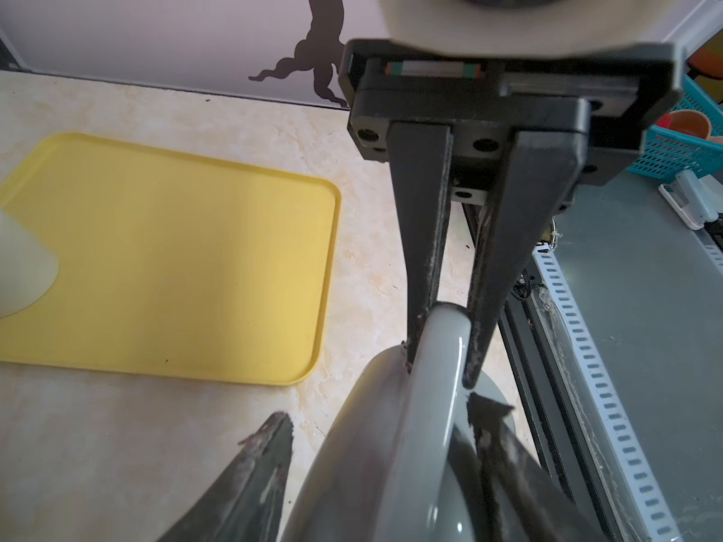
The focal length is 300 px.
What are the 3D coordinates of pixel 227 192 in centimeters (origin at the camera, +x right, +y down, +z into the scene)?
(-18.0, -10.1, 41.9)

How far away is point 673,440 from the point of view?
343 mm

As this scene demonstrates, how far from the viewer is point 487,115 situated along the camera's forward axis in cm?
8.5

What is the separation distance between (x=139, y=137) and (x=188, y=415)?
0.370 metres

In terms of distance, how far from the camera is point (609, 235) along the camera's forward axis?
1.610 ft

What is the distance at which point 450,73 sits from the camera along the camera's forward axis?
0.293 feet

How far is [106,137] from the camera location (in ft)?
1.374

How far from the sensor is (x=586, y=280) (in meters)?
0.438

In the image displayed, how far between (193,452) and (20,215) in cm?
32.2

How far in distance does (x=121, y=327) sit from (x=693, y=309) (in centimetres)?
76.8

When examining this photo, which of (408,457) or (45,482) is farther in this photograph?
(45,482)

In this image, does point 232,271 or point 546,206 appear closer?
point 546,206

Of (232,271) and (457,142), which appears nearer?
(457,142)

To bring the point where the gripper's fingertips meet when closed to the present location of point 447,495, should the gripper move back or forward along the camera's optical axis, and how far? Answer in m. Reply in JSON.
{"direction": "back", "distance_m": 0.018}

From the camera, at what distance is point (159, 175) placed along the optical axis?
16.36 inches

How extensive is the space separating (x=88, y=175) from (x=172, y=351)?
258mm

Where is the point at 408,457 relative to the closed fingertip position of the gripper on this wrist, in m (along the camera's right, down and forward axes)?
(0.006, -0.004, -0.019)

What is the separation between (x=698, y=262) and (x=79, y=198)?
3.087 feet

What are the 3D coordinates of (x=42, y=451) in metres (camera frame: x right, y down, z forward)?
(-0.259, 0.138, 0.273)

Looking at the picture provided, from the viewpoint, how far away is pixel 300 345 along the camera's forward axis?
0.338 meters

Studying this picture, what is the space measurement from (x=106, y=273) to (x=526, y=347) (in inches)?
19.35

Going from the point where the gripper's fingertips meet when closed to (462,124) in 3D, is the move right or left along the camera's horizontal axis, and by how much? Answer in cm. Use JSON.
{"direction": "right", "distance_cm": 2.5}

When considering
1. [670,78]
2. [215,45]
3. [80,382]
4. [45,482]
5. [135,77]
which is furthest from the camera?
[135,77]

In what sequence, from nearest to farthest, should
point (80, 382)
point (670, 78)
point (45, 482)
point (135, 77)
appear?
point (670, 78) → point (45, 482) → point (80, 382) → point (135, 77)

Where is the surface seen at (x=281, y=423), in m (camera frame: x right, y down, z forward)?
(-0.023, 0.041, 0.091)

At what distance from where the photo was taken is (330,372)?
0.331m

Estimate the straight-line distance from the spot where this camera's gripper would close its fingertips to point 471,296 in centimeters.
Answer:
5.0
